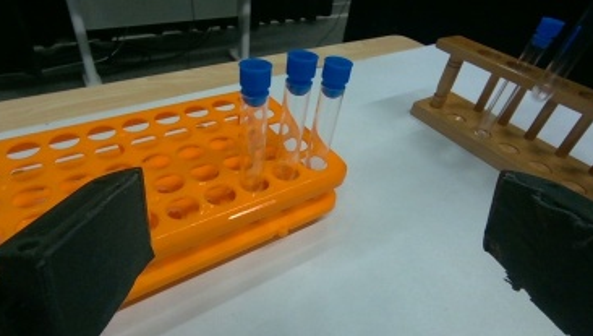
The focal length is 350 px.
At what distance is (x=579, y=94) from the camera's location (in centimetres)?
27.9

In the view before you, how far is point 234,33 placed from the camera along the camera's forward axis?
221.0cm

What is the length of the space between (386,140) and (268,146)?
155 millimetres

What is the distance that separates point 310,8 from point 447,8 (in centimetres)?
155.3

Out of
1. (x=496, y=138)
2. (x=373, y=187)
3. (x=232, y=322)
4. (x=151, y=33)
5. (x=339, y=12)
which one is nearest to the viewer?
(x=232, y=322)

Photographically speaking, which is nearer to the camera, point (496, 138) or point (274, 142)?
point (274, 142)

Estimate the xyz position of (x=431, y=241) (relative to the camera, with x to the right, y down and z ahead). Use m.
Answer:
(0.098, 0.053, 0.258)

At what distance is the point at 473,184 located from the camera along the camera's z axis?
12.47 inches

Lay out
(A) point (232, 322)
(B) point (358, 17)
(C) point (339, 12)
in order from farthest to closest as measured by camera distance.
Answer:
(C) point (339, 12), (B) point (358, 17), (A) point (232, 322)

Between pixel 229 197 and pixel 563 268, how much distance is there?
0.554 ft

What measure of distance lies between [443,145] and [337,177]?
0.177m

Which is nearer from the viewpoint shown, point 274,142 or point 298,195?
point 298,195

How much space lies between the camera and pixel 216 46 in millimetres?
2028

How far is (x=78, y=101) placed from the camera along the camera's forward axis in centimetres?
37.7

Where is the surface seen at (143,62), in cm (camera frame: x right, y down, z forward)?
(-78.6, -54.0, 177.2)

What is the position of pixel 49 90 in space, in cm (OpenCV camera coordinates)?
(-109.0, -34.3, 150.1)

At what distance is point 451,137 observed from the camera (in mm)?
367

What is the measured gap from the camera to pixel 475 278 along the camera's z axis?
23.8 cm

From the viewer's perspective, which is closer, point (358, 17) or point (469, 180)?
point (469, 180)

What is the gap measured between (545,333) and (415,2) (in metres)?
1.233

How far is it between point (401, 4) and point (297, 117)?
1.270m

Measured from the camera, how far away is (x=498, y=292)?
23.1 centimetres

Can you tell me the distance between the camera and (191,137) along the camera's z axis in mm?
241
